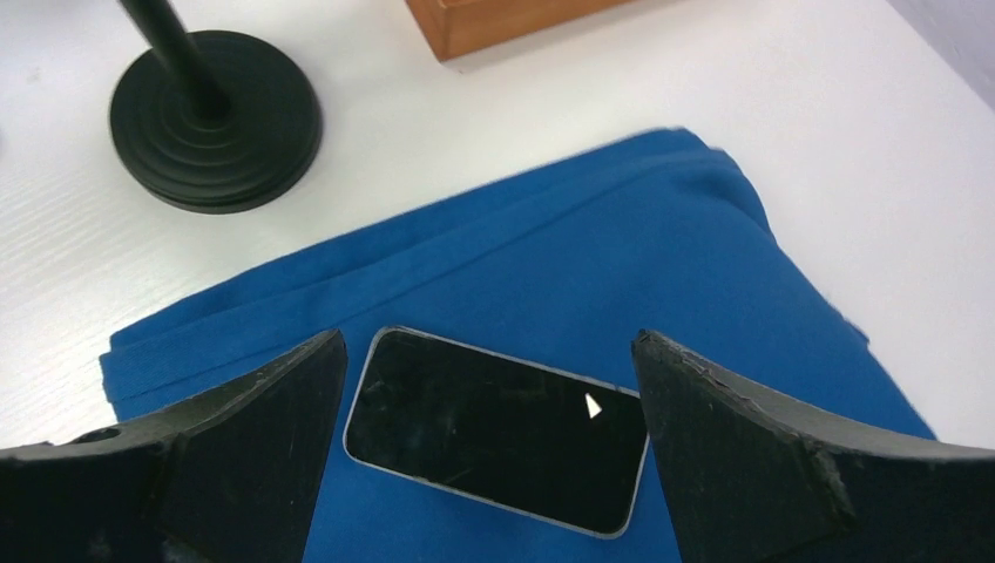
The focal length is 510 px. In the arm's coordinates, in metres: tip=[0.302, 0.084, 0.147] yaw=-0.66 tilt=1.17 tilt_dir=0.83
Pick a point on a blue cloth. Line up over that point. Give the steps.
Blue cloth: at (704, 270)
Where the gripper would land: (451, 375)
Gap right in the image: about 0.132 m
Gap up in the image: about 0.056 m
Image right, in the arm's axes = (cos(yaw), sin(yaw)) = (cos(-0.66), sin(-0.66)) = (0.790, -0.613)
Image up, in the arm's axes = (-sin(yaw), cos(yaw)) = (0.613, 0.790)
Move = gap right * image right + gap up * image up = 0.132 * (0.790, -0.613) + 0.056 * (0.613, 0.790) = (0.139, -0.037) m
Target = tip + move = (0.302, 0.084) + (0.139, -0.037) = (0.441, 0.047) m
Distance to move = sqrt(0.139^2 + (-0.037)^2) = 0.144 m
Already lined up (within 0.02 m)? 0.144 >= 0.02, so no
